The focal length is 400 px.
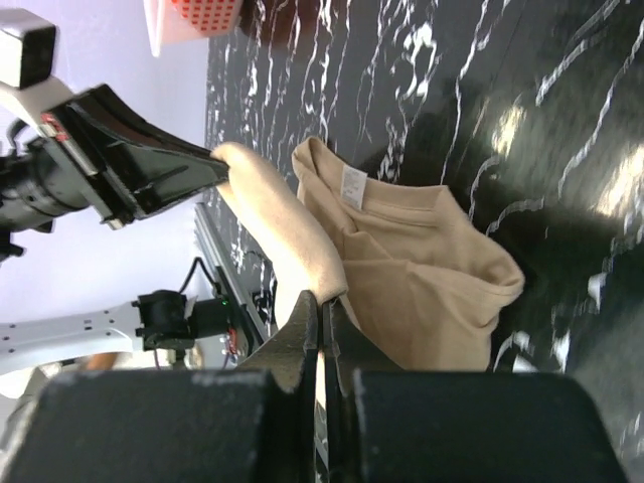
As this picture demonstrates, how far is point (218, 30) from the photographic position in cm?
50.3

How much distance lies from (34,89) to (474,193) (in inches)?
12.44

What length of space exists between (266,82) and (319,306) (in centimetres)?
39.6

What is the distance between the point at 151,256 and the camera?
0.893 metres

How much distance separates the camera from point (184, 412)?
3.2cm

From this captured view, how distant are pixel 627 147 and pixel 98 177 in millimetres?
333

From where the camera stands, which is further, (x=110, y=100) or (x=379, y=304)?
(x=110, y=100)

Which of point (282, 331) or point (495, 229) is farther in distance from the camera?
point (495, 229)

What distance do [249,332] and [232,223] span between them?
0.174 m

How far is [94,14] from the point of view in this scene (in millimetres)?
605

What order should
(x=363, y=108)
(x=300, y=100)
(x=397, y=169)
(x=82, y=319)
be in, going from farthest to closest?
(x=82, y=319) > (x=300, y=100) > (x=363, y=108) > (x=397, y=169)

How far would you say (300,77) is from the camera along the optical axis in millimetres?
378

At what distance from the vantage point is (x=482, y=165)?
0.207m

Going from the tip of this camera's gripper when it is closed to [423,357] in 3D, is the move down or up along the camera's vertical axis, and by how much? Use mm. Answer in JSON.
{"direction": "down", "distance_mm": 43}

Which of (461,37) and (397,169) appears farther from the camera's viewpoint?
(397,169)

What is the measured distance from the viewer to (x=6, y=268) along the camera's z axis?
759mm

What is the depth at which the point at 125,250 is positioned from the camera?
0.856m

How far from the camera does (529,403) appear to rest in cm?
3.2

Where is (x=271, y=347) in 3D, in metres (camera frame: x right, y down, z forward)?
(-0.013, 0.023, 0.090)

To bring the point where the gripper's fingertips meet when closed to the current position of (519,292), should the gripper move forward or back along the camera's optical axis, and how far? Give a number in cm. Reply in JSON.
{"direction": "forward", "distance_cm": 3.8}

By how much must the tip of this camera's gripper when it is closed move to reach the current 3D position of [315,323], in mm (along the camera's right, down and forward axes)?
(-1, 2, -41)

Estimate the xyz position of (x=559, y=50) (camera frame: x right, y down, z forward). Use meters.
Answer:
(0.100, -0.084, 0.167)

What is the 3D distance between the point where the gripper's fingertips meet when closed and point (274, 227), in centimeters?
4.1

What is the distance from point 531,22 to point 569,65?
2.9 centimetres

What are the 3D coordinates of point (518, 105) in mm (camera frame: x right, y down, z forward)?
(92, -67, 186)

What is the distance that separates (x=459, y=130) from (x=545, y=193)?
63mm

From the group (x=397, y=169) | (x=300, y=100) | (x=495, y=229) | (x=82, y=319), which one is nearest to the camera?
(x=495, y=229)
